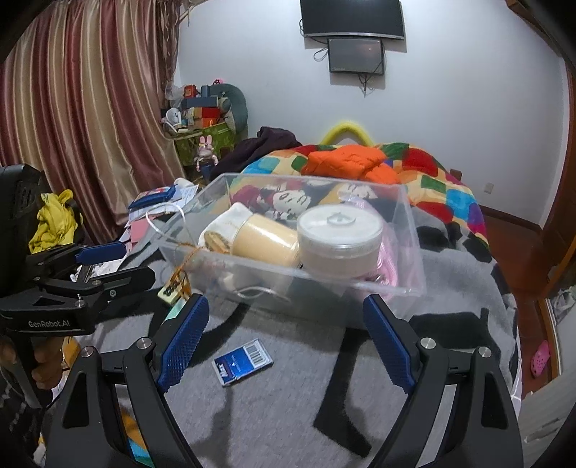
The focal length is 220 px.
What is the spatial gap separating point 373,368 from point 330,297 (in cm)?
7.8

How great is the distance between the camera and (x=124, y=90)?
1098 mm

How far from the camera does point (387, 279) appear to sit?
17.4cm

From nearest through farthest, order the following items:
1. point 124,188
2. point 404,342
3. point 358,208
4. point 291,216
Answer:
point 404,342 < point 358,208 < point 291,216 < point 124,188

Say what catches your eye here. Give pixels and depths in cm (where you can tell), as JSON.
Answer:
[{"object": "grey blanket", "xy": [288, 414], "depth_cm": 13.5}, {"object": "blue card", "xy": [242, 362], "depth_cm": 16.7}, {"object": "clear box", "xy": [403, 266]}]

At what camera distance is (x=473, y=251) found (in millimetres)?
341

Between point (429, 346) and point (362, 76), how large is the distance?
1.758 meters

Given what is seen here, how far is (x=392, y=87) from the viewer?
1.189 m

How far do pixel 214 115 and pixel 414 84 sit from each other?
62.36 inches

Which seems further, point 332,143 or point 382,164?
point 332,143

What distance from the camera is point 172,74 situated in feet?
5.027

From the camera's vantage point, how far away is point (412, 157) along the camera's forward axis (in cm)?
73.3

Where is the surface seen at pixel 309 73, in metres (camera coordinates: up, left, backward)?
(1.269, -0.200, -1.354)

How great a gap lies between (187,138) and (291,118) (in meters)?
0.876

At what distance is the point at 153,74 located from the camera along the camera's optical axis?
1321 millimetres

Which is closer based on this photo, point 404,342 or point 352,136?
point 404,342

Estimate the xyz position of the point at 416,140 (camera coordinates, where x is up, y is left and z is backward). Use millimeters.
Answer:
(758, -1020, -1362)

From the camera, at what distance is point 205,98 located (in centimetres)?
146.1
